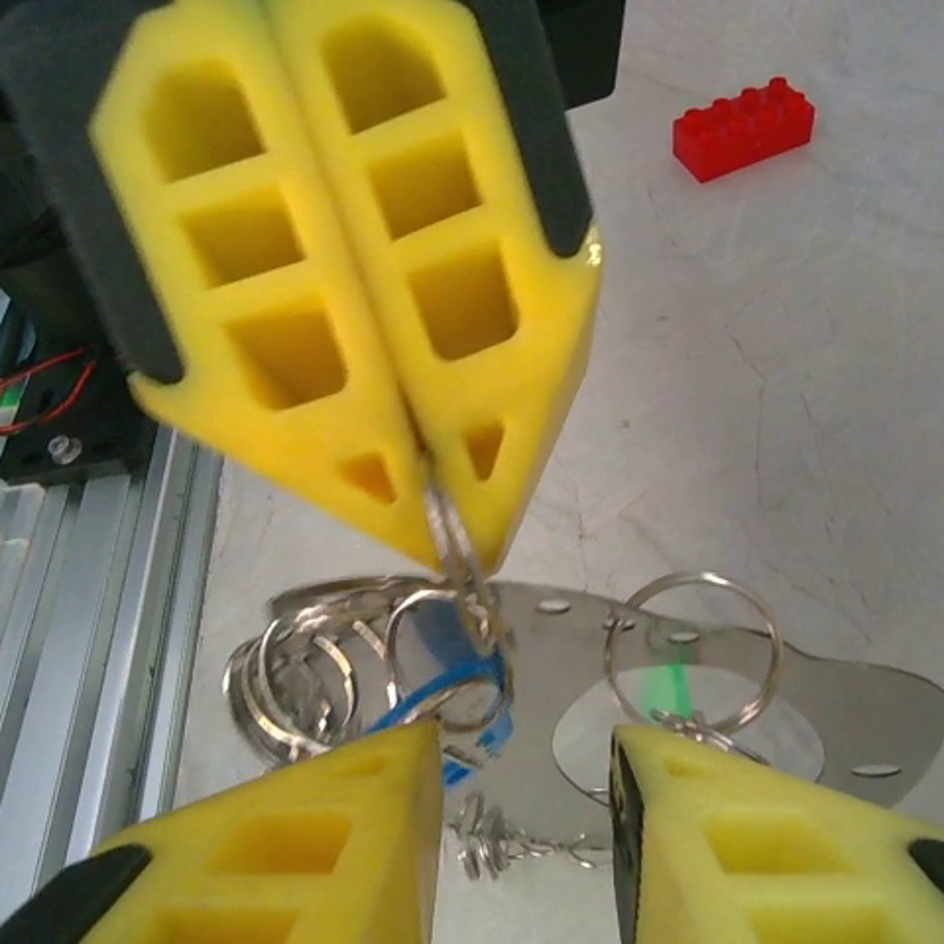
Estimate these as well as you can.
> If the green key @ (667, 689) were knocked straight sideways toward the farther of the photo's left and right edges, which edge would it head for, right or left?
left
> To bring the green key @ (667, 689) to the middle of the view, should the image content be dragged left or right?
left
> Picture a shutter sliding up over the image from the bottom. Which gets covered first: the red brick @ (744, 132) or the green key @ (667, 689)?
the green key
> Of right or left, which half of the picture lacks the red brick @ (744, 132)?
left
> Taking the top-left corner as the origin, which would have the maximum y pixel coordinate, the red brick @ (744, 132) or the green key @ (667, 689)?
the green key
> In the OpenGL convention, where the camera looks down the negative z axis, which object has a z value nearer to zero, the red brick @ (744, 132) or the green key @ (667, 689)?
the green key
